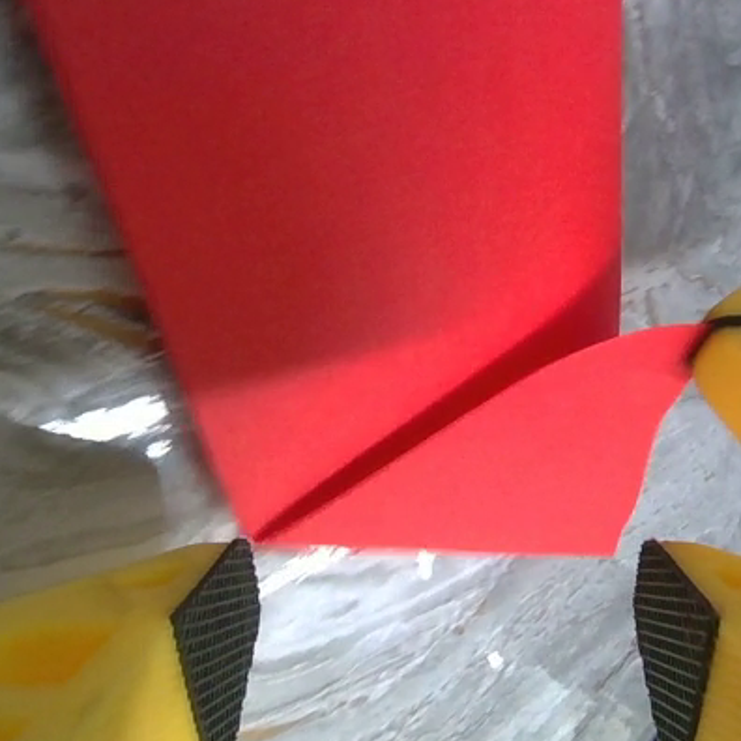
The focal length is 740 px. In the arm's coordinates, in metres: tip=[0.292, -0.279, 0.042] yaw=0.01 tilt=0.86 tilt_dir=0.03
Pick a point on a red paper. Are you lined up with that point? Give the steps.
Red paper: at (337, 66)
Going straight down, the gripper lands at: (308, 492)
Offset right in the image ≈ 0.010 m
Offset up in the image ≈ 0.060 m
Image right, in the arm's axes = (cos(yaw), sin(yaw)) = (cos(0.01), sin(0.01)) = (1.000, 0.010)
Image up, in the arm's axes = (-sin(yaw), cos(yaw)) = (-0.010, 1.000)
Move = offset right · image right + offset up · image up = 0.010 · (1.000, 0.010) + 0.060 · (-0.010, 1.000) = (0.009, 0.060) m
New position = tip + move = (0.292, -0.279) + (0.009, 0.060) = (0.301, -0.219) m
Length of the move = √(0.009² + 0.060²) = 0.061 m
Lined up (within 0.02 m)? 0.061 ≥ 0.02, so no
